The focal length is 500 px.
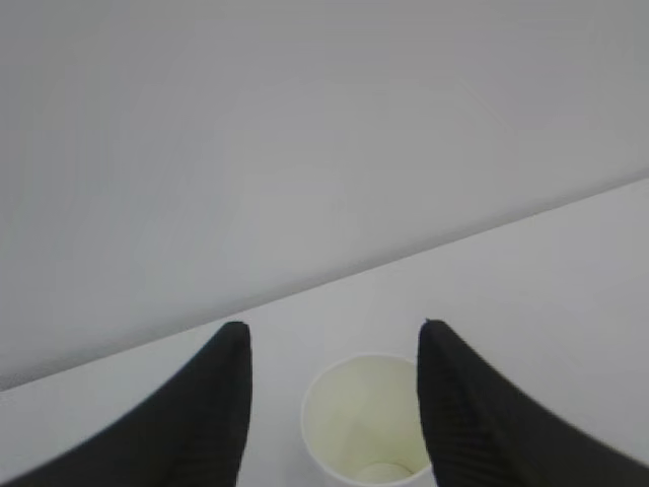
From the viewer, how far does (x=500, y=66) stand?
0.53m

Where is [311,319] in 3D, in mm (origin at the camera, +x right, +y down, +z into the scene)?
(-19, 103, 574)

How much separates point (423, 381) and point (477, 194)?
0.53 m

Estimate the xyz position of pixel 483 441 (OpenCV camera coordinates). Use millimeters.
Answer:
(24, 33, 78)

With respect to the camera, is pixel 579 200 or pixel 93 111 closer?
pixel 93 111

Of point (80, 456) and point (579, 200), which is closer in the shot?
point (80, 456)

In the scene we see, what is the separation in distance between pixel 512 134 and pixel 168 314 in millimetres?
443

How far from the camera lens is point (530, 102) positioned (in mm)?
569

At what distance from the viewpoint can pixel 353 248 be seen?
59.3cm

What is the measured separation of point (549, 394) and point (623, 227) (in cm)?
30.5

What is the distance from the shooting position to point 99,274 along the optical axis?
1.637ft

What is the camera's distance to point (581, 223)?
666 millimetres

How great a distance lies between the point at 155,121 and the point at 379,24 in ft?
0.71

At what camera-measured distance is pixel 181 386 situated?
0.283 ft

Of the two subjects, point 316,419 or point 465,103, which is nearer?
point 316,419

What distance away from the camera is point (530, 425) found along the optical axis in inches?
2.94

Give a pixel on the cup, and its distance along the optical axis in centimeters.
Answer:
(367, 416), 36.7 centimeters

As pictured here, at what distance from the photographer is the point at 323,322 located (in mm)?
567
